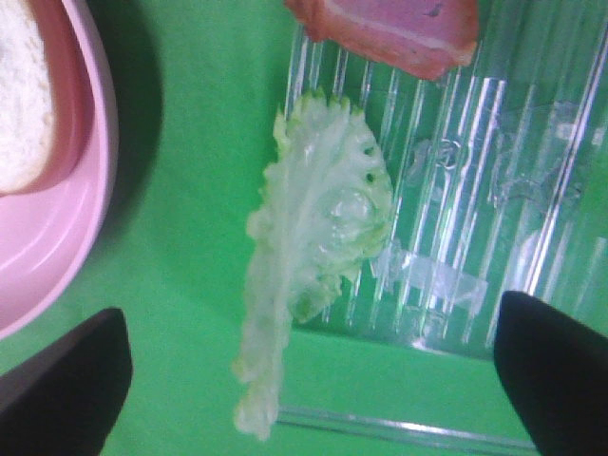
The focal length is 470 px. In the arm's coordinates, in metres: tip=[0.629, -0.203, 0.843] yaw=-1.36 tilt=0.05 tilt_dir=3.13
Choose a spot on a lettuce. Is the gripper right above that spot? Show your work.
Lettuce: pixel (321, 220)
Where the gripper would land: (302, 222)
Error right in the image ~ 0.008 m
Error up in the image ~ -0.006 m
Image right, in the arm's axes = (cos(yaw), sin(yaw)) = (cos(-1.36), sin(-1.36)) = (0.209, -0.978)
Image up, in the arm's axes = (-sin(yaw), cos(yaw)) = (0.978, 0.209)
Move = error right * image right + error up * image up = 0.008 * (0.209, -0.978) + (-0.006) * (0.978, 0.209) = (-0.004, -0.009) m
Target = tip + move = (0.629, -0.203) + (-0.004, -0.009) = (0.625, -0.212) m
Distance to move = sqrt((-0.004)**2 + (-0.009)**2) = 0.010 m
Lined up (within 0.02 m)? 0.010 < 0.02, so yes
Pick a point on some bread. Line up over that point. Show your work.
Bread: pixel (43, 113)
Where the gripper would land: (302, 222)
Error right in the image ~ -0.095 m
Error up in the image ~ 0.038 m
Image right, in the arm's axes = (cos(yaw), sin(yaw)) = (cos(-1.36), sin(-1.36)) = (0.209, -0.978)
Image up, in the arm's axes = (-sin(yaw), cos(yaw)) = (0.978, 0.209)
Move = error right * image right + error up * image up = -0.095 * (0.209, -0.978) + 0.038 * (0.978, 0.209) = (0.017, 0.101) m
Target = tip + move = (0.629, -0.203) + (0.017, 0.101) = (0.646, -0.102) m
Distance to move = sqrt(0.017**2 + 0.101**2) = 0.102 m
Lined up before moving (within 0.02 m)? 0.102 >= 0.02, so no
